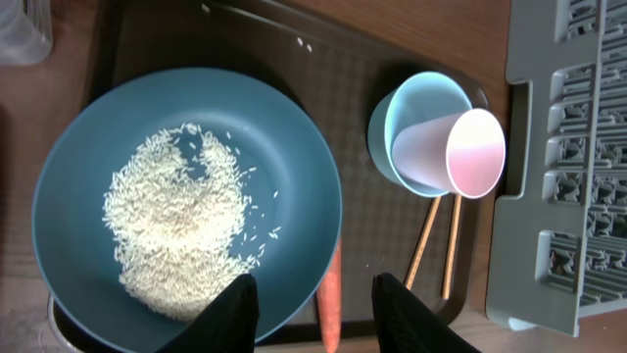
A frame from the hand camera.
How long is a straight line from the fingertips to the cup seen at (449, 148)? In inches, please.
8.0 inches
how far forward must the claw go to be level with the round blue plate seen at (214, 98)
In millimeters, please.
169 millimeters
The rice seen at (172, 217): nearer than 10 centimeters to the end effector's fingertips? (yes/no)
no
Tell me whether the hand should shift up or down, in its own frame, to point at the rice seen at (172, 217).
down
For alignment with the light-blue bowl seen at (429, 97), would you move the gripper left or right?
right
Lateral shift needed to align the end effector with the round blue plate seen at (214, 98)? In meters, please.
left 0.076 meters
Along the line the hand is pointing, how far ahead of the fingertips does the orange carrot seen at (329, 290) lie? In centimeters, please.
13.6 centimeters
